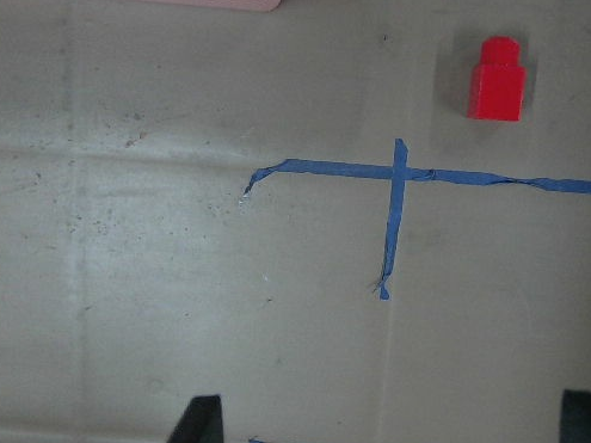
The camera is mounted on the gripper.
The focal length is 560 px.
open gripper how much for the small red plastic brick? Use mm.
36 mm.

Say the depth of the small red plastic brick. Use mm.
383 mm.

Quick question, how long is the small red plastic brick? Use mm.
57 mm.

